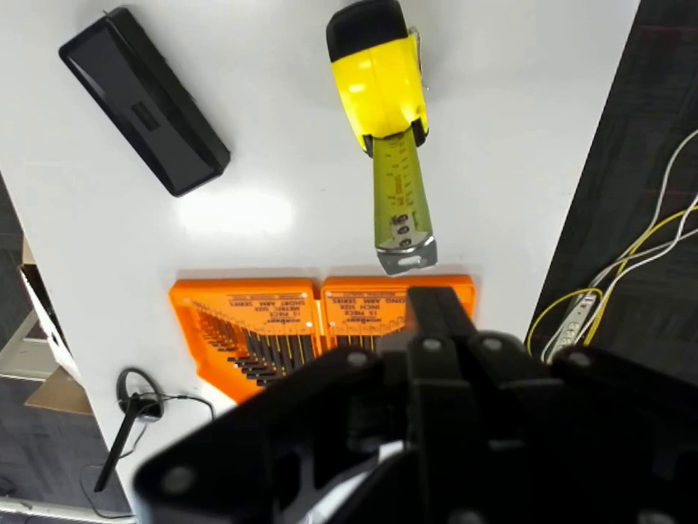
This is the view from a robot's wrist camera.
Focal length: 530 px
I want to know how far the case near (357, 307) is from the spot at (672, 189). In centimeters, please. 138.7 cm
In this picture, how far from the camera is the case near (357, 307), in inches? 18.2 in
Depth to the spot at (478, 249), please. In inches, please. 17.3 in
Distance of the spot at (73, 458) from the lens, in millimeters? 2401 mm
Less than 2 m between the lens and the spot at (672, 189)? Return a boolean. true
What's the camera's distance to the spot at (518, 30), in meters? 0.340 m
